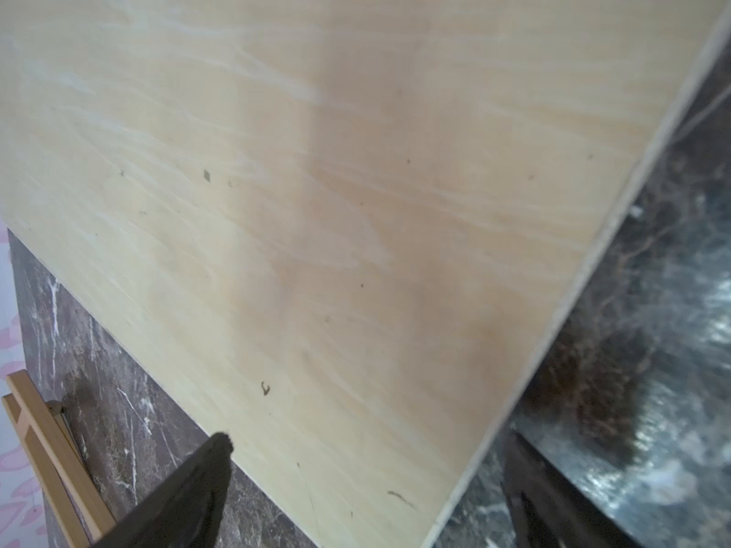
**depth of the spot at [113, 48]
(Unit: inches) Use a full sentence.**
The depth of the spot at [113, 48] is 6.4 inches.

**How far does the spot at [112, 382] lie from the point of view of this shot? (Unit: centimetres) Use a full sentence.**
The camera is separated from the spot at [112, 382] by 27.7 centimetres.

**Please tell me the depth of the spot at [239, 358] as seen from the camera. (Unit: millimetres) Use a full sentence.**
The z-distance from the camera to the spot at [239, 358] is 162 millimetres.

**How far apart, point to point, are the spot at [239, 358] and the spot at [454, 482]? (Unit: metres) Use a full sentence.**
Taking depth into account, the spot at [239, 358] and the spot at [454, 482] are 0.115 metres apart.

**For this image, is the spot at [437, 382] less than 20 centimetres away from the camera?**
Yes.

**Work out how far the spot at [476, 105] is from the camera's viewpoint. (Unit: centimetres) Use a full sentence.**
The range from the camera to the spot at [476, 105] is 9.2 centimetres.

